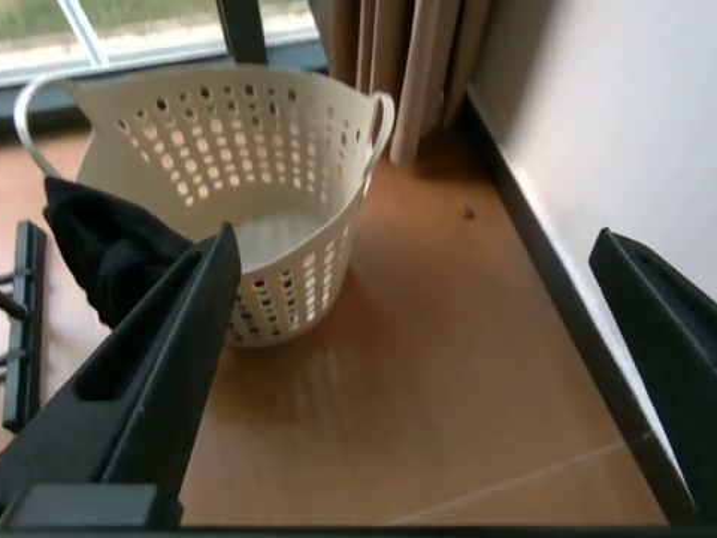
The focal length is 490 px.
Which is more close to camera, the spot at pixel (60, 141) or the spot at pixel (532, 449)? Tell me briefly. It looks like the spot at pixel (532, 449) is nearer.
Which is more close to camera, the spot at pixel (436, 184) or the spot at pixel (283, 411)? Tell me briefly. It looks like the spot at pixel (283, 411) is nearer.
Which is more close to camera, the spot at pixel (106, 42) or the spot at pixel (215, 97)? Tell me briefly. It looks like the spot at pixel (215, 97) is nearer.
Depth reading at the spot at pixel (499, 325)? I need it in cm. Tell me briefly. I'd say 89.3 cm.
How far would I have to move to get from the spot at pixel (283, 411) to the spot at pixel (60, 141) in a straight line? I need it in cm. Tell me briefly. About 83.8 cm, straight-line.
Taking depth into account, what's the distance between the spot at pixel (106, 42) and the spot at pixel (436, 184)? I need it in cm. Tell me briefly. Estimated: 88.1 cm.
